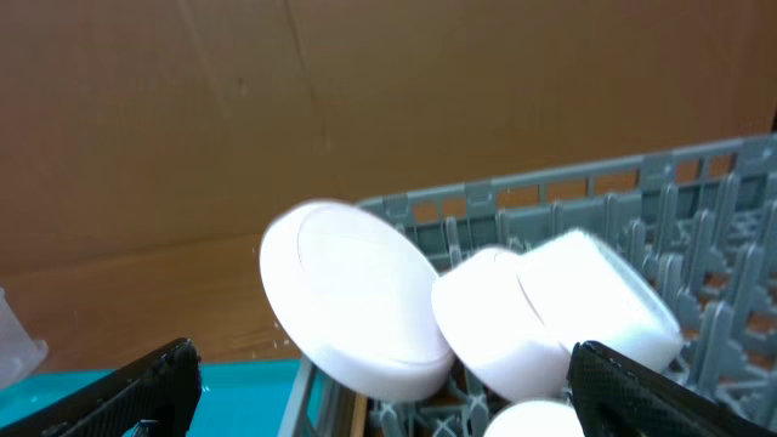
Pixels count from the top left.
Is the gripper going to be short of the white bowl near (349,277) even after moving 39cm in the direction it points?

no

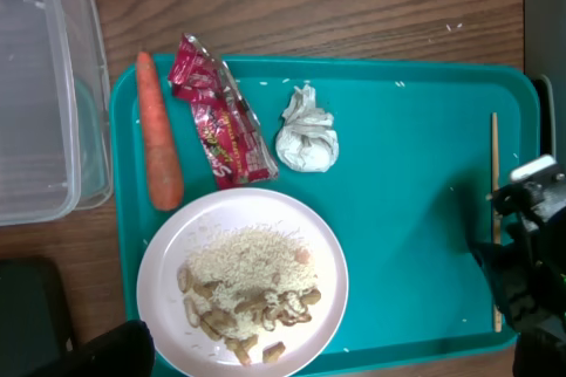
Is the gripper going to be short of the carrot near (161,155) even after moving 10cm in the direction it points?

yes

